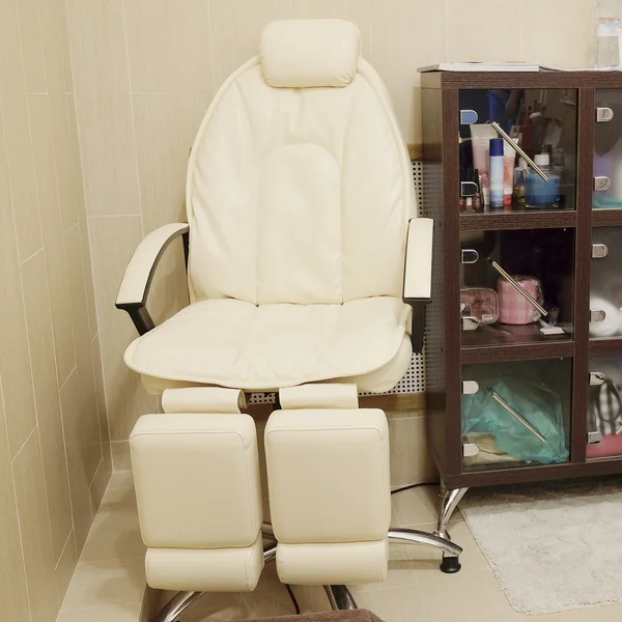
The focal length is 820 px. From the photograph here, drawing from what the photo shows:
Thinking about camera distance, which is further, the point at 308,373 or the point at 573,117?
the point at 573,117

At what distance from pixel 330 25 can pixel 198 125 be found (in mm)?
477

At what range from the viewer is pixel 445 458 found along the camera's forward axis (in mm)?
2086

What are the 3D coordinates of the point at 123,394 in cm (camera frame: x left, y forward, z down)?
(54, 236, 24)

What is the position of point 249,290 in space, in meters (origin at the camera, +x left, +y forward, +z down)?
(0.15, 2.00, -0.05)

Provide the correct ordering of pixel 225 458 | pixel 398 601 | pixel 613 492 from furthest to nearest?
pixel 613 492
pixel 398 601
pixel 225 458

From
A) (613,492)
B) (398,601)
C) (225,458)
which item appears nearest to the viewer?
(225,458)

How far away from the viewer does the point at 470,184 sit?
6.65ft

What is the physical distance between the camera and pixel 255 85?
6.56 feet

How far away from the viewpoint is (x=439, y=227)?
2008 millimetres

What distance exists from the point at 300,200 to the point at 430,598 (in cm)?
97

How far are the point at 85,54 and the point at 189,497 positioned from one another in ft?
4.05

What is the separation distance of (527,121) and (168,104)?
933 millimetres

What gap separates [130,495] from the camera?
2.26 m

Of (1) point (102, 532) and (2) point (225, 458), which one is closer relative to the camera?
(2) point (225, 458)

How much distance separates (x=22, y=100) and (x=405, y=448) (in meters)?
1.40

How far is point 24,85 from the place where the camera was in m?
1.71

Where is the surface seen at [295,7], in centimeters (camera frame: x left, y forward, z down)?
(4, 216, -80)

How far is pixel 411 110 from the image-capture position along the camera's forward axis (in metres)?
2.22

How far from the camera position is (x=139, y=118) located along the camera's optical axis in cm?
220

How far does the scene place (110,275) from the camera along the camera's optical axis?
2.28 meters

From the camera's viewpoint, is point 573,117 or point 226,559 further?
point 573,117

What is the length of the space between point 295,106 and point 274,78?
0.08 m
